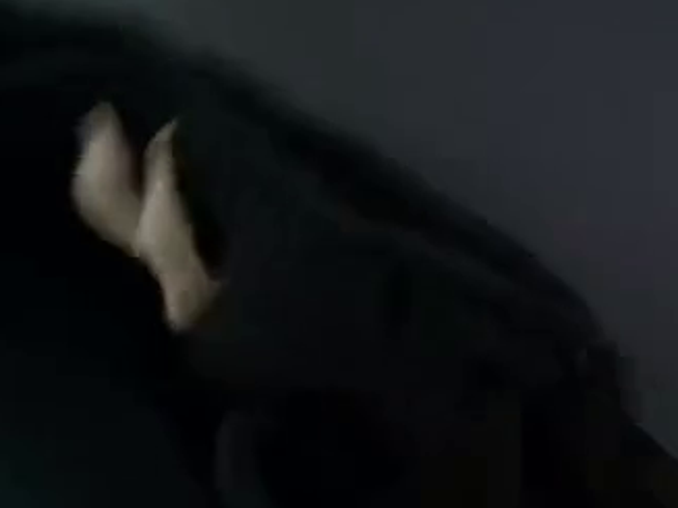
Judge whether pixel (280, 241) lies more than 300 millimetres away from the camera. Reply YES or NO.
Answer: NO
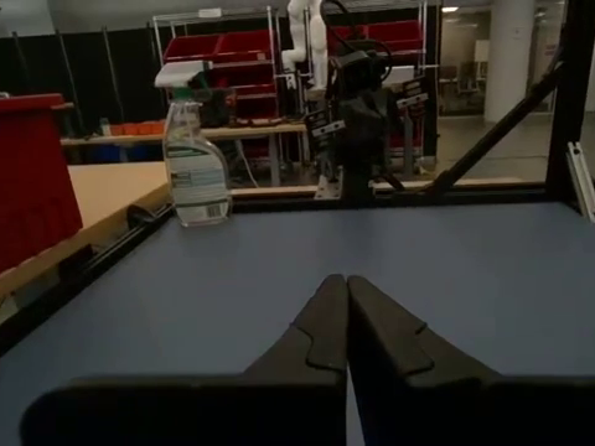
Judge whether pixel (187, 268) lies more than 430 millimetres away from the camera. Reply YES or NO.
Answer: YES
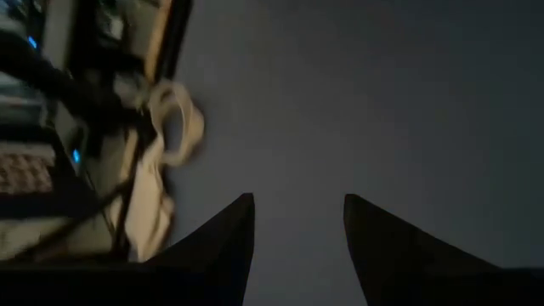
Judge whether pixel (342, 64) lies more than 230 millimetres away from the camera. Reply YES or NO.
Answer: YES
